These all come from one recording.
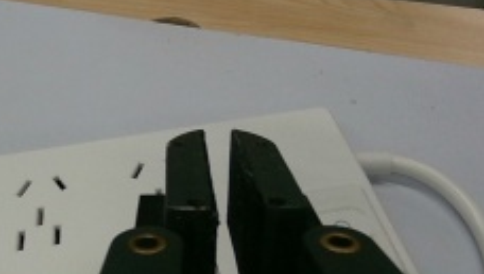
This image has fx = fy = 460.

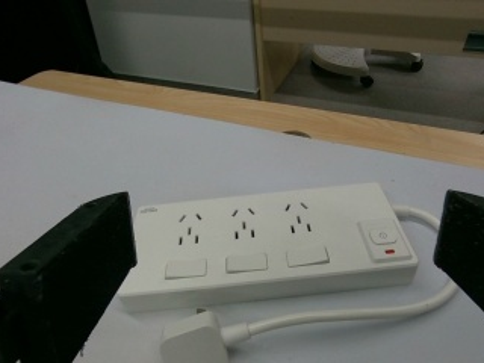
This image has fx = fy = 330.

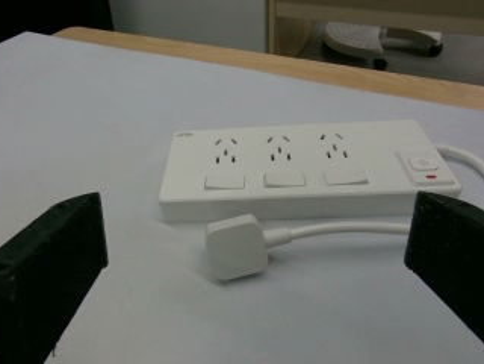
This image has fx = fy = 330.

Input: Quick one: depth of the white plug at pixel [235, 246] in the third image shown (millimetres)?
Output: 201
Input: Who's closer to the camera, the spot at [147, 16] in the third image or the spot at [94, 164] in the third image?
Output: spot at [94, 164] in the third image
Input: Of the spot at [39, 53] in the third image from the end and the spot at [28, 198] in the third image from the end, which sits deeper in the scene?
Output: spot at [39, 53] in the third image from the end
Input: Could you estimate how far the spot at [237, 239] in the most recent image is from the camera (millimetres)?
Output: 200
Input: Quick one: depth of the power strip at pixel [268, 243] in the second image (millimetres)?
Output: 247
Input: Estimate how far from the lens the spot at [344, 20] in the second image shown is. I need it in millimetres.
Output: 1251
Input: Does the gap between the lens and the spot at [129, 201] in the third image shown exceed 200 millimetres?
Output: Yes
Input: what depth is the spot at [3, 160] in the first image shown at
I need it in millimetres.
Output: 175
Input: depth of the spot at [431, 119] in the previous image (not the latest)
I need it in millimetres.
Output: 1404
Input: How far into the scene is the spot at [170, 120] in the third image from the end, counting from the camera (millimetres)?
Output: 229
